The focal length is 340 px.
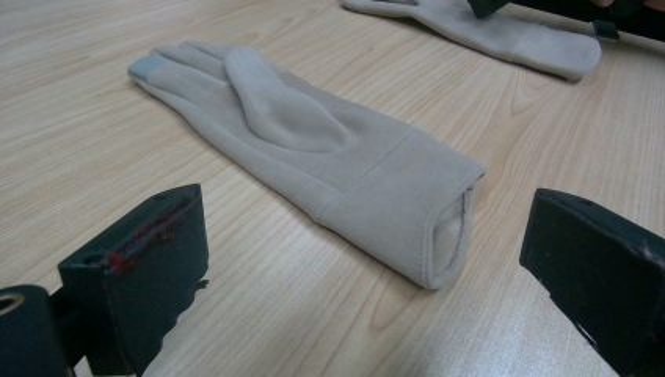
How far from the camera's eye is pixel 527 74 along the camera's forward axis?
277mm

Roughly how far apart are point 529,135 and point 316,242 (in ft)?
0.53

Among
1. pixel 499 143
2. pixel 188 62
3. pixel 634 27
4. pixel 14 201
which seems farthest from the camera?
pixel 634 27

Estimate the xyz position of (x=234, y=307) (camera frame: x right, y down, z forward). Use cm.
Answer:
(-3.8, 4.5, 13.1)

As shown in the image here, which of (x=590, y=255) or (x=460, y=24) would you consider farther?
(x=460, y=24)

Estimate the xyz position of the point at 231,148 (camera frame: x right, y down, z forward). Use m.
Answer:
(-0.058, -0.023, 0.193)

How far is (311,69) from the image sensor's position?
0.26 metres

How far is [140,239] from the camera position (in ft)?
0.21

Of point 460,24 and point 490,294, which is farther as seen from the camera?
point 460,24

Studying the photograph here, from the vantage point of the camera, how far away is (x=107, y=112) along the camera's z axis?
211 mm

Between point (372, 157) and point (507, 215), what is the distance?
0.07 m

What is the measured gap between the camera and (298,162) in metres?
0.19

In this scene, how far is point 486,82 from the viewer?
0.866ft

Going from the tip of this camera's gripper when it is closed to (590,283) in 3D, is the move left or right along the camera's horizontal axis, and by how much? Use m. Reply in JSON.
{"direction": "right", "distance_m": 0.045}

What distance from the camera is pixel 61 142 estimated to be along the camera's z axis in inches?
7.49

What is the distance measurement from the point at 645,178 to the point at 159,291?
0.831ft

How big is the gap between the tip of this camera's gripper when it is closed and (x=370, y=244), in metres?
0.04

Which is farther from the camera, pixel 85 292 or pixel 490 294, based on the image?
pixel 490 294

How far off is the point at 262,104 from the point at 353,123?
0.06m

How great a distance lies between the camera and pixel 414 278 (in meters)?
0.14

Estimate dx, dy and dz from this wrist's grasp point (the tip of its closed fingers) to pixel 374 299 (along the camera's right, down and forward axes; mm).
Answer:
(7, 37, 23)

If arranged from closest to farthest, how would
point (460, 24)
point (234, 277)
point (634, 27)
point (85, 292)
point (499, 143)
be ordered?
point (85, 292)
point (234, 277)
point (499, 143)
point (460, 24)
point (634, 27)

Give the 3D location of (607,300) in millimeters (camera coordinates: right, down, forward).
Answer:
(55, 22, 67)

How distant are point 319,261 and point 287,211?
0.104ft

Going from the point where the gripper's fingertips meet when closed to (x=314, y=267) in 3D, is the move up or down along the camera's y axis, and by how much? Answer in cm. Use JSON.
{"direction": "down", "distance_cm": 2.6}

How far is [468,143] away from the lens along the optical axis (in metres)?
0.21

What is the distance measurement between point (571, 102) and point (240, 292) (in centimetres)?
26.4
